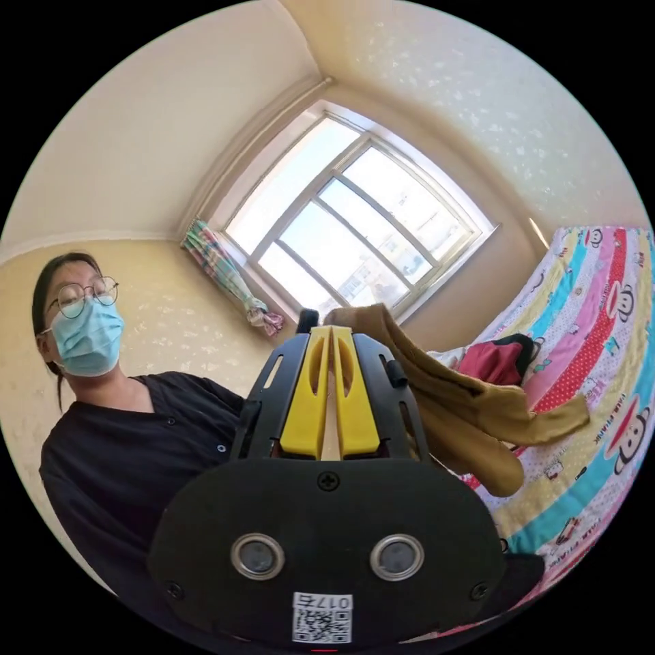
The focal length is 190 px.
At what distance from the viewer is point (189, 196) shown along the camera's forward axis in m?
1.33

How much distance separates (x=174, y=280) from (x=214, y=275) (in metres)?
0.39

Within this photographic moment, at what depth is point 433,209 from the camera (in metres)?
1.38

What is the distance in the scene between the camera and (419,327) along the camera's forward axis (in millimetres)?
1423

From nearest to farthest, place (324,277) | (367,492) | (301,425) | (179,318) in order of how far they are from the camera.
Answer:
(367,492) → (301,425) → (179,318) → (324,277)

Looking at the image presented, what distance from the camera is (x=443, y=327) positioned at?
1345mm

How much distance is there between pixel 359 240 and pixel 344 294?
522mm

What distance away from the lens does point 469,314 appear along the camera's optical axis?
49.60 inches

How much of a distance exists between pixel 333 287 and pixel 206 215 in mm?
1586

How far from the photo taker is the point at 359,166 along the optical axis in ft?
4.59

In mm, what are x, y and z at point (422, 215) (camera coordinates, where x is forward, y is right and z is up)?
(1420, 885, 1092)

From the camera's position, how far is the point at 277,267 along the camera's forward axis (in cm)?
181.7

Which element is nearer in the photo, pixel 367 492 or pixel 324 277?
pixel 367 492

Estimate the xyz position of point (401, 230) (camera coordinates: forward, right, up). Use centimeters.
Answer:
(148.9, 67.5, 93.3)

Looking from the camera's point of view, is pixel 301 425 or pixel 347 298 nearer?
pixel 301 425

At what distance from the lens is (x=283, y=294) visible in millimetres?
1815

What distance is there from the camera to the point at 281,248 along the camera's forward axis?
1.76 m

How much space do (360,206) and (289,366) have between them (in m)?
1.89

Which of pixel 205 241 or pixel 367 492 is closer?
pixel 367 492

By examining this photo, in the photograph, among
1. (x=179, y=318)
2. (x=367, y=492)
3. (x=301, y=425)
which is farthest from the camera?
(x=179, y=318)

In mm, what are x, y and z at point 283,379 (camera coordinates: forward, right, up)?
(83, -20, -20)

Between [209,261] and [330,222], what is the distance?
1.21 metres

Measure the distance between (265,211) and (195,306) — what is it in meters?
1.20
